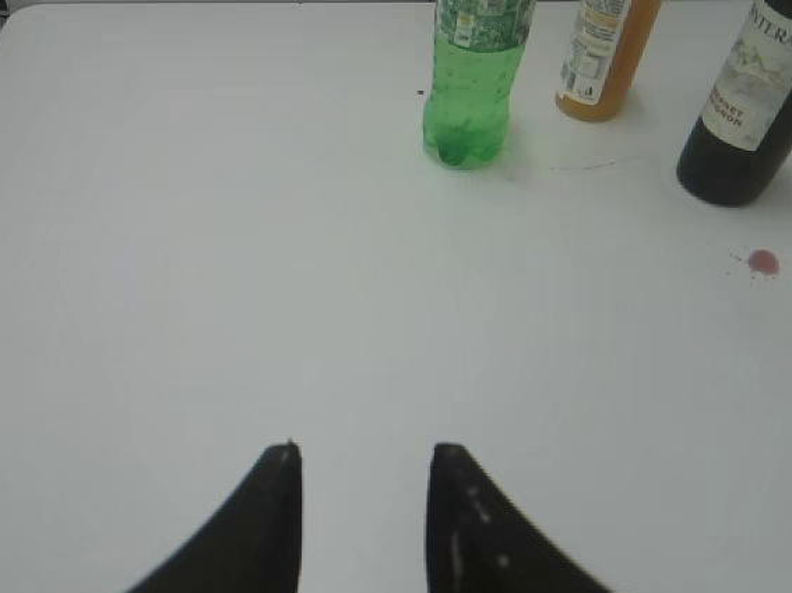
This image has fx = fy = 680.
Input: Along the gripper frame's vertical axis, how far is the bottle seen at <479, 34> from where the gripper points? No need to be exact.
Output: For the arm to point straight at the bottle seen at <479, 34>, its up/down shift in the tool frame is 0.08 meters up.
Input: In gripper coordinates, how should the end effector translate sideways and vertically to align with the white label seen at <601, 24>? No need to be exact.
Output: Aligning the claw with the white label seen at <601, 24> in the gripper's own frame takes 0.15 meters to the right and 0.09 meters up.
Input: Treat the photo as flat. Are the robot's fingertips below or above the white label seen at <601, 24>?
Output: In the photo, the robot's fingertips are below the white label seen at <601, 24>.
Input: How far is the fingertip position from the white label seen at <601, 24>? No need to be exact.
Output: The white label seen at <601, 24> is located 0.42 meters from the end effector's fingertips.
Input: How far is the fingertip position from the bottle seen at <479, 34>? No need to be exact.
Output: The bottle seen at <479, 34> is located 0.33 meters from the end effector's fingertips.
